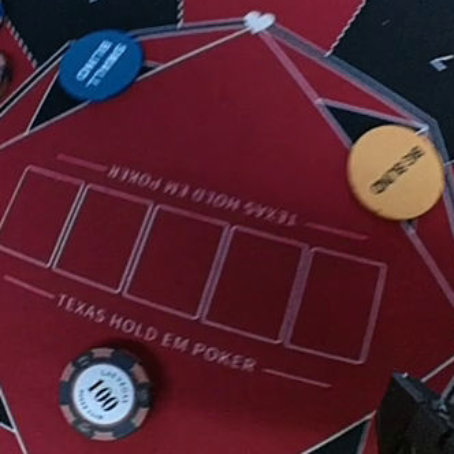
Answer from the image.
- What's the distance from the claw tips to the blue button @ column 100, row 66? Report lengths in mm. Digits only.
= 202
